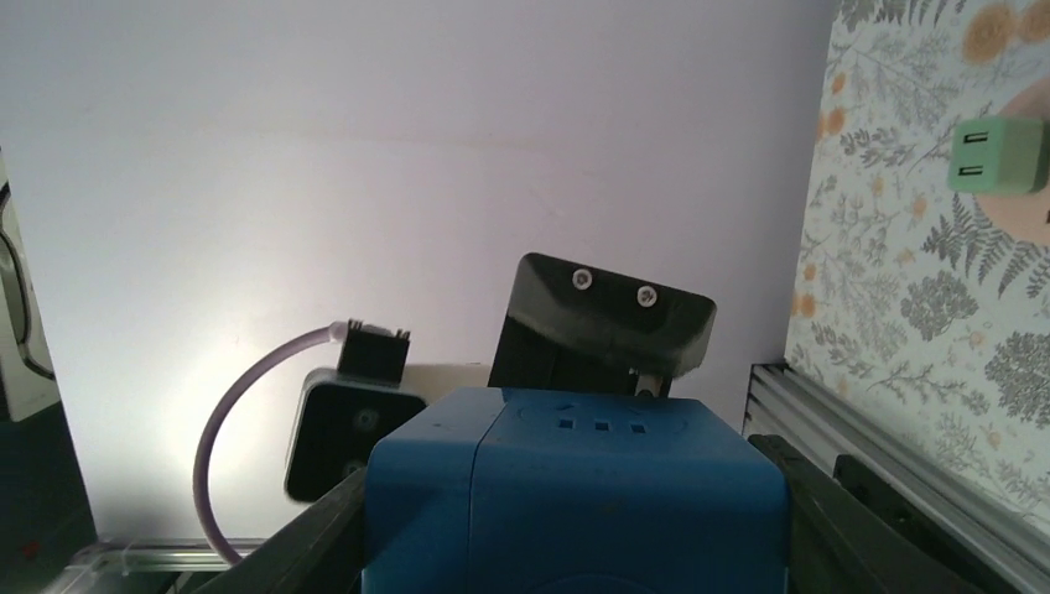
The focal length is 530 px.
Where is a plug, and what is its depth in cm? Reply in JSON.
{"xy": [1001, 147], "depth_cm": 28.5}
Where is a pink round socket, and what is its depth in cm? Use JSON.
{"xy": [1018, 213], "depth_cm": 31.5}
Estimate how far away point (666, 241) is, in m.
0.68
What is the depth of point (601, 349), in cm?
13.0
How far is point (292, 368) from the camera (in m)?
0.70
